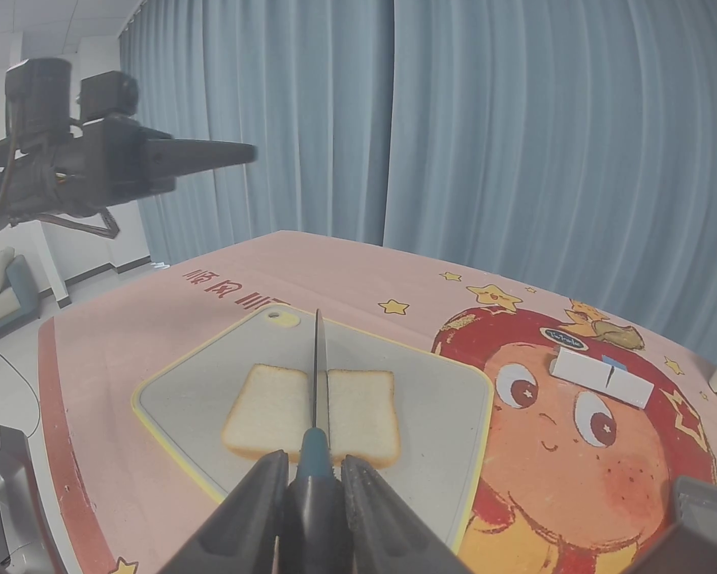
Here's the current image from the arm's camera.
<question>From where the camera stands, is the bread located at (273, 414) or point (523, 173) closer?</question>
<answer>bread located at (273, 414)</answer>
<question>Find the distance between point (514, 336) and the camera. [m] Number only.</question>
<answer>0.284</answer>
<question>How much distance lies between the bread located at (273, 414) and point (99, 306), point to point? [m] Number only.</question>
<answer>0.375</answer>
